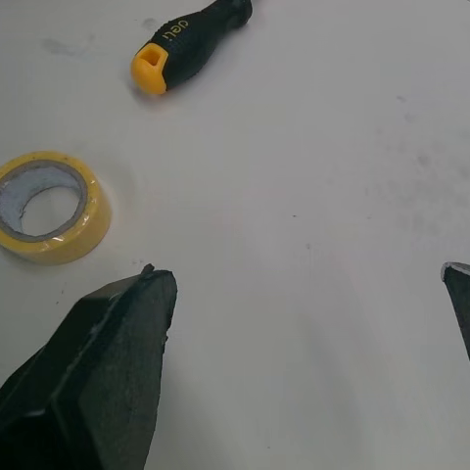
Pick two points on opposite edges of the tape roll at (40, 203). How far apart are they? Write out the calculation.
Real size ≈ 4.9 cm
Edge pixels: (17, 157), (69, 261)
Size in the image = √((69 - 17)² + (261 - 157)²) = 116 px
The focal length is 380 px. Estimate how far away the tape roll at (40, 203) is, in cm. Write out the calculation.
Depth = focal length × real size / size in the image = 380 × 4.9 / 116 = 16.1 cm
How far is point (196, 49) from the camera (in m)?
0.195
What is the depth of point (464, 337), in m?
0.091
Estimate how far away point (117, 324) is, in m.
0.066
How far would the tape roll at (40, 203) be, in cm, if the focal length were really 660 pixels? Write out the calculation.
Depth = focal length × real size / size in the image = 660 × 4.9 / 116 = 27.9 cm
